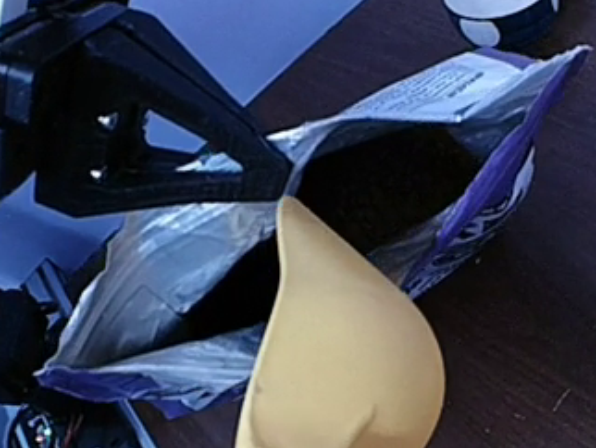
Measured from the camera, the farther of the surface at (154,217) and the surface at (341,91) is the surface at (341,91).
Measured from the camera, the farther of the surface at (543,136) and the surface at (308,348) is the surface at (543,136).
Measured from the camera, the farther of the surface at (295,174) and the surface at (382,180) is the surface at (382,180).
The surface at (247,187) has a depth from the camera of 211 mm.
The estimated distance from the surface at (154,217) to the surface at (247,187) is 46 mm.
